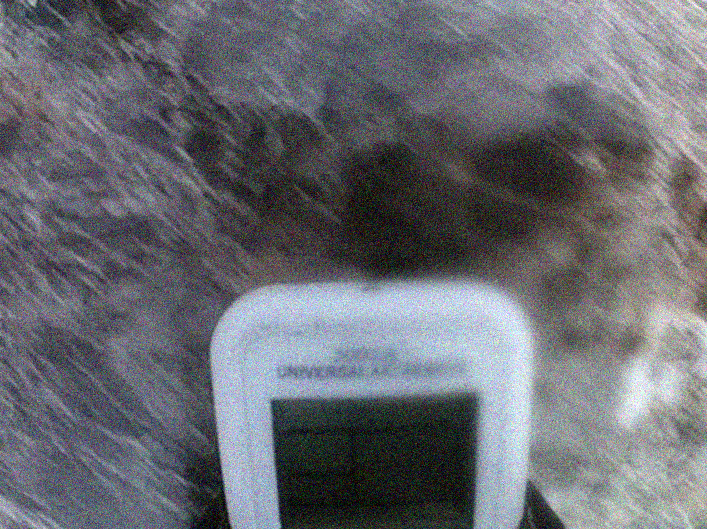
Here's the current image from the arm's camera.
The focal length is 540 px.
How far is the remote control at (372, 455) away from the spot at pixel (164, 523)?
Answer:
Approx. 55 mm.
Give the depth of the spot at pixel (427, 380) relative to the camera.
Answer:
Approx. 76 mm.
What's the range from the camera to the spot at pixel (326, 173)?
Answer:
Approx. 97 mm.
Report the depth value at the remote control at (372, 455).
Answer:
Approx. 77 mm.
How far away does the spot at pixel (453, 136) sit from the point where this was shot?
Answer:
Approx. 98 mm.
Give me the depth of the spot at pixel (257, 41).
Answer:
Approx. 95 mm.
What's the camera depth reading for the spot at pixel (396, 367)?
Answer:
Approx. 76 mm.
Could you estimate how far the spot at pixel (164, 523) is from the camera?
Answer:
Approx. 99 mm.
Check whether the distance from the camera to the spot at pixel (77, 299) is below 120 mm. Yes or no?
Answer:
Yes.
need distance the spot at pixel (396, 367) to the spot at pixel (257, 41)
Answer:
Approx. 65 mm.
